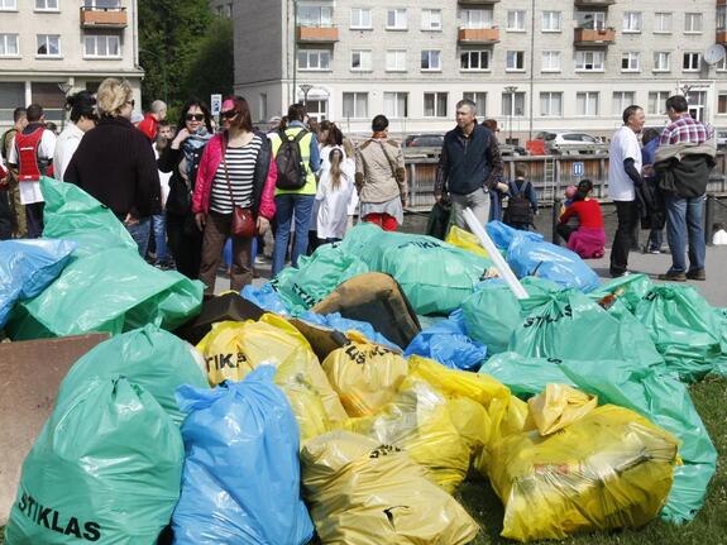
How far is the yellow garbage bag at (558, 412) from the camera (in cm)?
428.5
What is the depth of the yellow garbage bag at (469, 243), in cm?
794.1
